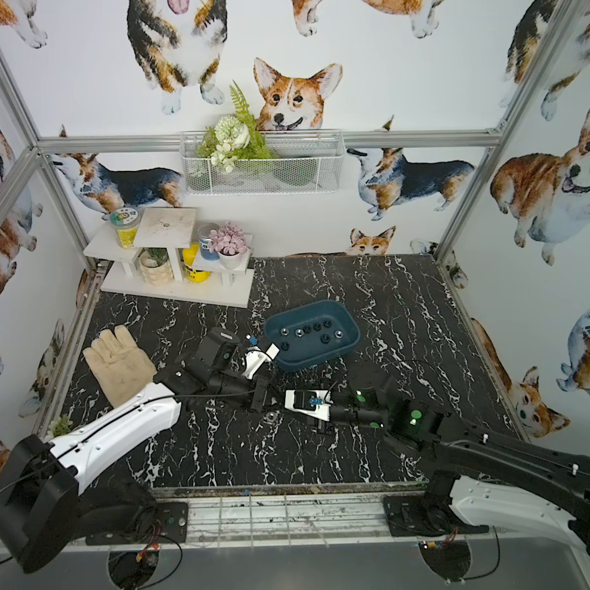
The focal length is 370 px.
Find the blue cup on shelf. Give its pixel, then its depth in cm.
(204, 229), 98.5 cm
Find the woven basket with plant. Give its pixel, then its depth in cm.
(156, 269), 110.5 cm
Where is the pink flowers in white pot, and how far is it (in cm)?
(228, 241), 91.5 cm
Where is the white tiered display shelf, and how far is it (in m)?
(165, 262), 1.108 m
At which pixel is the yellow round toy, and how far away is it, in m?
(190, 253), 1.065 m
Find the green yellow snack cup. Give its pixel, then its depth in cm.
(126, 220), 99.5 cm
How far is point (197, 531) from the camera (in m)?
0.746
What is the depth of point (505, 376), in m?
0.986
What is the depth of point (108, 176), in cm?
103.1
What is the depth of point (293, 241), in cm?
123.4
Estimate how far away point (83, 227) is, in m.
1.156
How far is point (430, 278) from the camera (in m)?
1.195
